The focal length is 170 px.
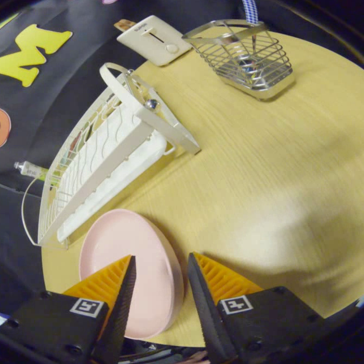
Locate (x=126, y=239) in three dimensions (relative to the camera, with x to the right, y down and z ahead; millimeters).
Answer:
(-67, 80, 193)

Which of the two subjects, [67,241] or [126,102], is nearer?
[126,102]

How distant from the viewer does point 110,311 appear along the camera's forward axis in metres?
0.055

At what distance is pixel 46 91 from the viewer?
0.459 meters

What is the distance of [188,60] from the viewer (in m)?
0.327

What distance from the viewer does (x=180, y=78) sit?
0.301m

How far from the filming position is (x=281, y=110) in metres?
0.140

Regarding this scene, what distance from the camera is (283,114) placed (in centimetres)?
13.7

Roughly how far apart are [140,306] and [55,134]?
0.872 m

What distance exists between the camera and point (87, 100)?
1.935 feet

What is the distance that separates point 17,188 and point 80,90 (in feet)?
2.415

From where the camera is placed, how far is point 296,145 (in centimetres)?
12.0

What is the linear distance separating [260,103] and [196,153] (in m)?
0.100

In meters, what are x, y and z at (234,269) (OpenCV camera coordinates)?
(0.042, 0.074, 0.111)

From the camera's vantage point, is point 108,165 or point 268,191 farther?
point 108,165

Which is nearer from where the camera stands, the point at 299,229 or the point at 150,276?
the point at 299,229

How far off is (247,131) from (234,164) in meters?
0.043
